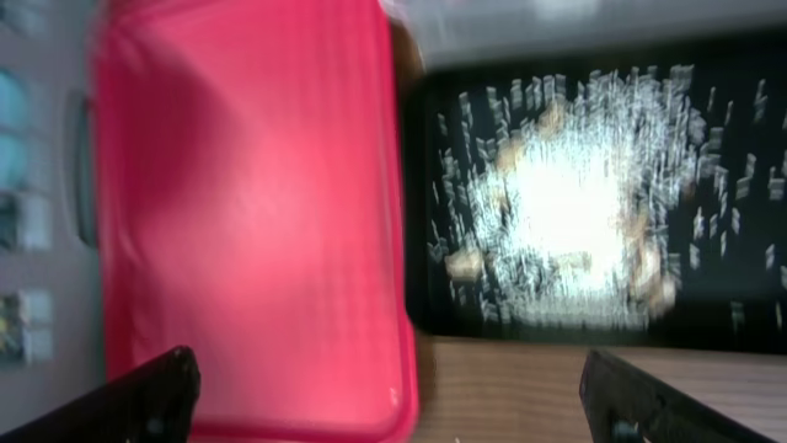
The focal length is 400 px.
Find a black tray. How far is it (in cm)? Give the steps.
Position in the image: (722, 318)
Endpoints: (405, 191), (767, 191)
Size in the image = 767 − 405 = 362 px
True size ≈ 23.0 cm
Depth = focal length × true size / size in the image = 400 × 23.0 / 362 = 25.4 cm
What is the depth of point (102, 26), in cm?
38.6
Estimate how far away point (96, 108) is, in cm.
38.4
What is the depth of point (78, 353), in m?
0.36
